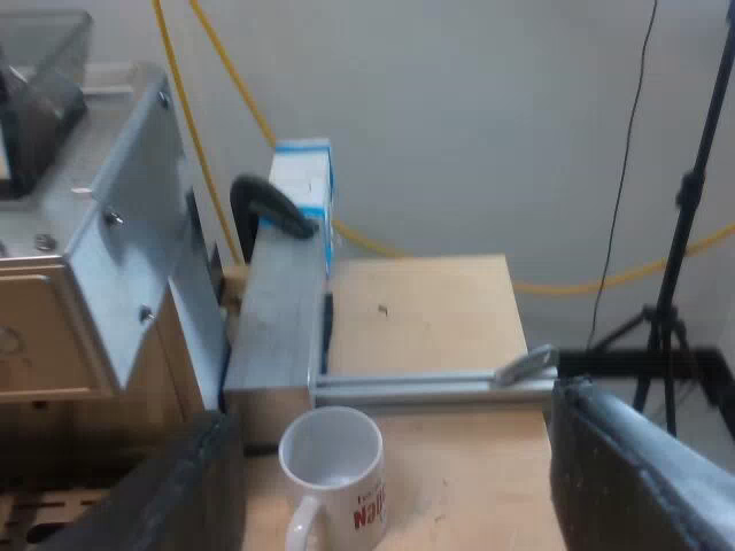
Out of the surface at <397, 468> and the surface at <664, 52>, which is closer in?
A: the surface at <664, 52>
B: the surface at <397, 468>
B
Using depth, how far is the surface at <387, 51> from the surface at <350, 247>?
A: 87 centimeters
B: 41 centimeters
B
Is the surface at <242, 118> further back in the scene than the surface at <51, 118>?
A: Yes
B: No
A
Tell me which of the surface at <350, 247> and the surface at <387, 51> sits nearer to the lens.
A: the surface at <387, 51>
B: the surface at <350, 247>
A
